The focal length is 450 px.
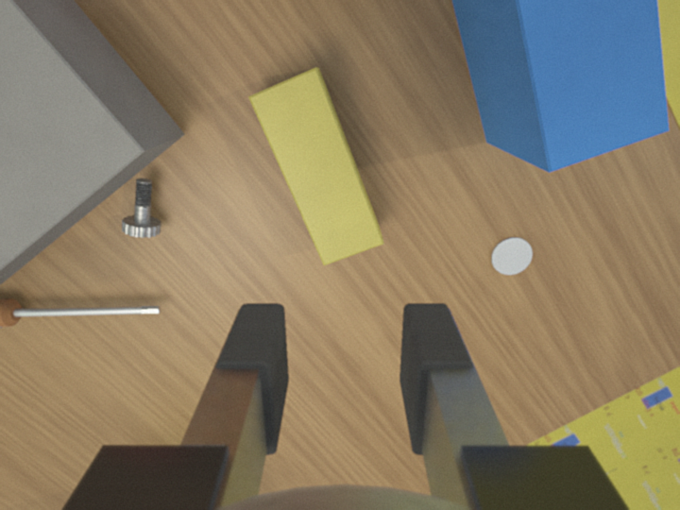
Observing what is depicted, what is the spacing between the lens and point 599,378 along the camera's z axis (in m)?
0.289

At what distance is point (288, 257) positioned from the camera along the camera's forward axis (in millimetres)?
256

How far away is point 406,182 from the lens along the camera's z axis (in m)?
0.240

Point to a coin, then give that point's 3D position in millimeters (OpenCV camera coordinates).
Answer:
(511, 255), at (97, 0, 254)

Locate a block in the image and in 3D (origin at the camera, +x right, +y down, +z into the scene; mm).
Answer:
(318, 165), at (-10, -41, 208)

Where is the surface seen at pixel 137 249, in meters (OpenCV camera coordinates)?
(-0.115, -0.003, 0.254)

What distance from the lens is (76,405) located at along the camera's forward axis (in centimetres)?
29.5

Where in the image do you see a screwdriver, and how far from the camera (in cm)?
(15, 311), 25.7 cm

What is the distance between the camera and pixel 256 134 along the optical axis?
0.754 ft

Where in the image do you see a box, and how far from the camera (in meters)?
(565, 76), 0.149 meters

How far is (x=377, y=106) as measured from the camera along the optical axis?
225 millimetres

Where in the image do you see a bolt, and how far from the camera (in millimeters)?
[142,213], 232 millimeters

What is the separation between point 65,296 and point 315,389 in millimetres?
162

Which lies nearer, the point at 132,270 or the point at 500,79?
the point at 500,79

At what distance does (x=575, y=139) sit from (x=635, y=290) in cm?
15.4

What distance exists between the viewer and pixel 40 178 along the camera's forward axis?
0.184m

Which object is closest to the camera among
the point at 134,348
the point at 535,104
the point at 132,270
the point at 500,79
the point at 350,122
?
the point at 535,104

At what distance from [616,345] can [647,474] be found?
4.587ft

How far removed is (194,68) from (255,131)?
0.134ft

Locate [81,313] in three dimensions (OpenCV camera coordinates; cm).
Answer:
(-14.8, 3.3, 25.7)

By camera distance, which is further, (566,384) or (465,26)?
(566,384)

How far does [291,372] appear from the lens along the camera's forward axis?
28.6 cm
